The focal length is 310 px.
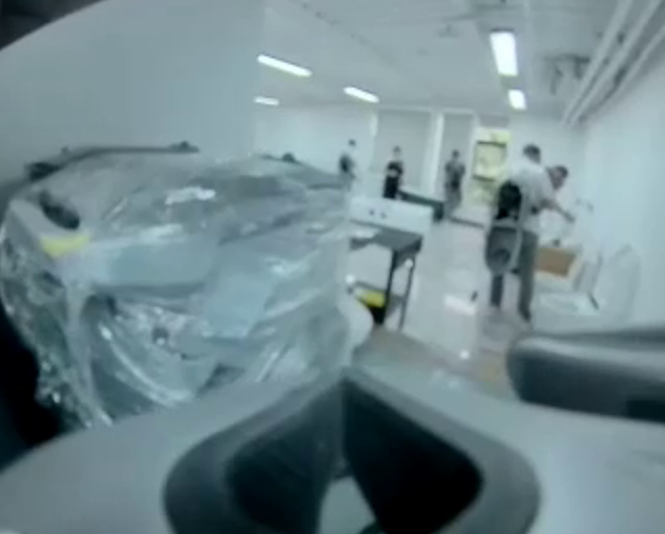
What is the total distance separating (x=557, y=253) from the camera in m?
2.929

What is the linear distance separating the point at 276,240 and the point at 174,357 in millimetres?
231

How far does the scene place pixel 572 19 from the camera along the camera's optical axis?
170.3 cm

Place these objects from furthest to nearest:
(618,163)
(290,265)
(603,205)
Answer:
(603,205), (618,163), (290,265)

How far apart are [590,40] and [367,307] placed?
3177 millimetres

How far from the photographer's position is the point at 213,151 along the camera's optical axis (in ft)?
5.748

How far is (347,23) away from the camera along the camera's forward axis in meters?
2.731

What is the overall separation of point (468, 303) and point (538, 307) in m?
0.750

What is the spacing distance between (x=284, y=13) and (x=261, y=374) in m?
3.311

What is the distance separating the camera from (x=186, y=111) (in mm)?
1497

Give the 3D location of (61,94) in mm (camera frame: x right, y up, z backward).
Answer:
(-1150, 675, -945)

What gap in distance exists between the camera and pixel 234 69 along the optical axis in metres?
1.663

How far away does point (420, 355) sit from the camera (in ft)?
5.947

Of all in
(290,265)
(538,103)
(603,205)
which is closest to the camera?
(290,265)

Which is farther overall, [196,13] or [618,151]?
[618,151]

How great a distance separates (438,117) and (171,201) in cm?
472.2

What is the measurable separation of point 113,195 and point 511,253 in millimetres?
2841

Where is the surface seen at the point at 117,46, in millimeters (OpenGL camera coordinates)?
(-994, 963, -1044)

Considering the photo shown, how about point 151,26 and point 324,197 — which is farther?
point 151,26

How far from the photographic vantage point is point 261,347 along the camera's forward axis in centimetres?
51.1

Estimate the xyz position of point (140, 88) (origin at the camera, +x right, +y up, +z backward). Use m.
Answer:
(-0.948, 0.840, -1.233)

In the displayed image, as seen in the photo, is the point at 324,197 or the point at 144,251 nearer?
the point at 144,251

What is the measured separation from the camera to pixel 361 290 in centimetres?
230.5
